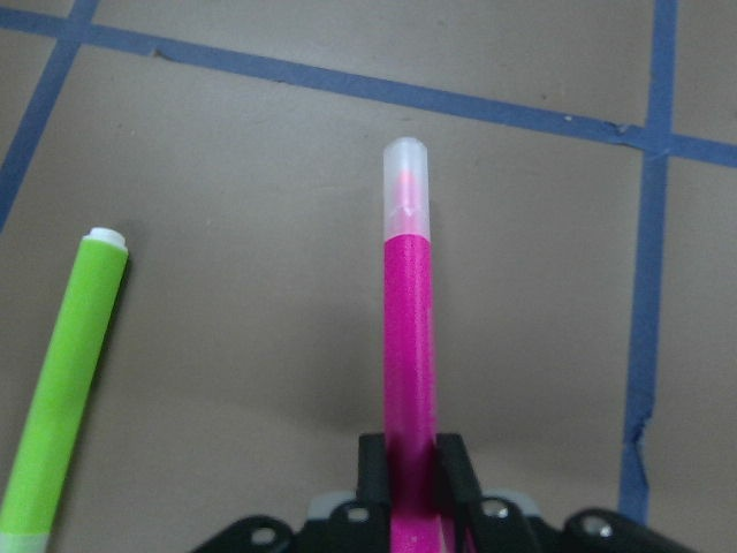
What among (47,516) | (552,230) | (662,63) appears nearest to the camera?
(47,516)

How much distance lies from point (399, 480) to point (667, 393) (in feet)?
0.36

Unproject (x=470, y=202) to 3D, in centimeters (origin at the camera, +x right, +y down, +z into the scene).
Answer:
(3.8, -2.8, 20.3)

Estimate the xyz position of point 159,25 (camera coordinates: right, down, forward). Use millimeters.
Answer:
(-89, -105, 224)

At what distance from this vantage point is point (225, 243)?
0.20 m

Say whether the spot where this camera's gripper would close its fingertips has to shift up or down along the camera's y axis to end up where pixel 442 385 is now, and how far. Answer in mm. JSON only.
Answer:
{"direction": "up", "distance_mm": 20}

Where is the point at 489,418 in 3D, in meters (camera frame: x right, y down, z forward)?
(0.040, 0.048, 0.181)

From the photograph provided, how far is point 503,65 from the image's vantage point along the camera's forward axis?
8.66 inches

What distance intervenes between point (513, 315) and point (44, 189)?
0.18 m

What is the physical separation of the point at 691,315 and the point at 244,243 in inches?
6.44

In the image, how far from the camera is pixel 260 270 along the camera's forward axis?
19.5cm

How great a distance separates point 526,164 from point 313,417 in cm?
12.4

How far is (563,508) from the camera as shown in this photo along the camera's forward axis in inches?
6.83

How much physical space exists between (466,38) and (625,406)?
156 mm

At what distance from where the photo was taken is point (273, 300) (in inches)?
7.55

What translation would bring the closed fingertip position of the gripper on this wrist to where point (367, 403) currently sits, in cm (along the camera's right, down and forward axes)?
(-1.3, -1.4, 2.2)

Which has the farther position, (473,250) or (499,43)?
(499,43)

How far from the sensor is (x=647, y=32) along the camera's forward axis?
0.738ft

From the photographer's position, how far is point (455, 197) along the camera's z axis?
203 millimetres

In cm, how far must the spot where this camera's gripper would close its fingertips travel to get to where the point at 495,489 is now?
3.5

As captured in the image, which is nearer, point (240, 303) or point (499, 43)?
point (240, 303)

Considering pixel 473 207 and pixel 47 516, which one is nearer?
pixel 47 516

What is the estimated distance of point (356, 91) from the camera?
0.708ft

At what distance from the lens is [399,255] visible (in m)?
0.17

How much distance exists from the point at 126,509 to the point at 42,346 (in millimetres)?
64

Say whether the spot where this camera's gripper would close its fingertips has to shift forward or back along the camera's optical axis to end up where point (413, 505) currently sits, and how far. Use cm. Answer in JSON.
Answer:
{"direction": "back", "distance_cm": 3.7}

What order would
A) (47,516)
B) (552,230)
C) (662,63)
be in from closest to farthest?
(47,516)
(552,230)
(662,63)
